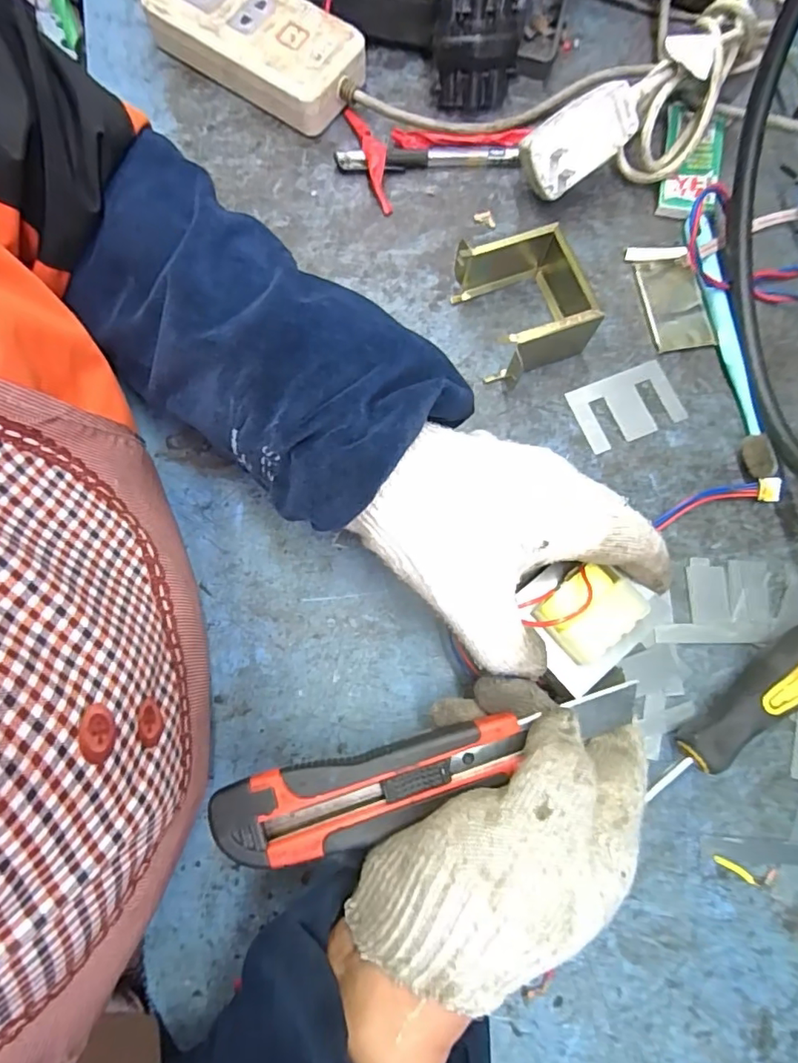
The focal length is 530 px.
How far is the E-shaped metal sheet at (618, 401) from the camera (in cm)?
33.6
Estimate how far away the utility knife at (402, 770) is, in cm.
24.5
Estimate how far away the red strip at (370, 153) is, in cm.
36.4
